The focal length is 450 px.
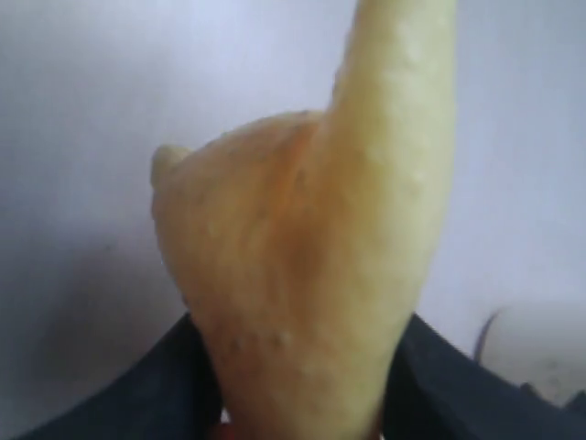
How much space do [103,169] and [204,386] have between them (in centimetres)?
13.6

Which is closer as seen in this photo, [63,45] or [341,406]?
[341,406]

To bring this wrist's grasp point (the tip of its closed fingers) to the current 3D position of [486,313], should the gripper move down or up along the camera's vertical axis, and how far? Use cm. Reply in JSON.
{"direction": "down", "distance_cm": 5.6}

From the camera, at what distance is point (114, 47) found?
0.673ft

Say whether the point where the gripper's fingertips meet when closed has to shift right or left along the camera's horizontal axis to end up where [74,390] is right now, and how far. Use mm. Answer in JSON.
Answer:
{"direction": "left", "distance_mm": 88}

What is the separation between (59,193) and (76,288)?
0.039 m

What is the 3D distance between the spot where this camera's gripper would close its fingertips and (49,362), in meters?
0.114

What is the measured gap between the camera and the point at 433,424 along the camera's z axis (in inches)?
2.49

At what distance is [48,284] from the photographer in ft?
0.588

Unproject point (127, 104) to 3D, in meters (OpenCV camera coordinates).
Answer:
(-0.074, -0.044, 0.206)

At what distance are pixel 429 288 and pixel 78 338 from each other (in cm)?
23.5

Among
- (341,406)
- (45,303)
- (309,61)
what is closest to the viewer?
(341,406)

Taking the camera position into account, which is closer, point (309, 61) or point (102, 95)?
point (102, 95)

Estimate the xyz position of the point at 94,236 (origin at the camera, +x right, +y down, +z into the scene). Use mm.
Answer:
(-83, 14, 191)

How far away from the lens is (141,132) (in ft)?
0.683

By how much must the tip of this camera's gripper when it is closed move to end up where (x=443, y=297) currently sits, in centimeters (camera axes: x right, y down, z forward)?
(11.1, 3.7, 21.6)

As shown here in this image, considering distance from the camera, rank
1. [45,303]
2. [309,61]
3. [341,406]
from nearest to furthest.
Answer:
[341,406]
[45,303]
[309,61]

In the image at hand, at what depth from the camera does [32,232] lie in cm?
17.8

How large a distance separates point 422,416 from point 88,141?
0.578ft

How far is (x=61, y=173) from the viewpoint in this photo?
0.611 ft

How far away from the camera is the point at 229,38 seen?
243 millimetres

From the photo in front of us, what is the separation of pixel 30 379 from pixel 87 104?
0.367ft

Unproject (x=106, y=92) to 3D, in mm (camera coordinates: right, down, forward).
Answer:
(-82, -48, 201)

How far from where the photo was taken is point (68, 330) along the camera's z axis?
18.1 centimetres

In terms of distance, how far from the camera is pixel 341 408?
6.8 cm

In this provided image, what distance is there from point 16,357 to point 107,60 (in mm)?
127
